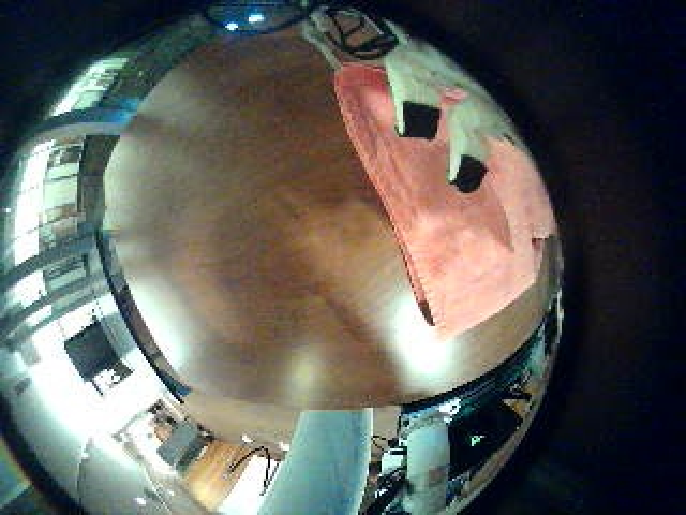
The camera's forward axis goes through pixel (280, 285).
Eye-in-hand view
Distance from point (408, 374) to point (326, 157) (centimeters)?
~20.8 cm
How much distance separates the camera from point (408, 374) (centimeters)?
~12.1 cm
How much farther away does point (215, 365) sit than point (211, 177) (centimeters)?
~10.3 cm
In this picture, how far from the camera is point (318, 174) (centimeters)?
~9.8 cm
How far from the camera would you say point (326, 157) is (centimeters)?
~9.1 cm
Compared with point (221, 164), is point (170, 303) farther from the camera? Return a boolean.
true
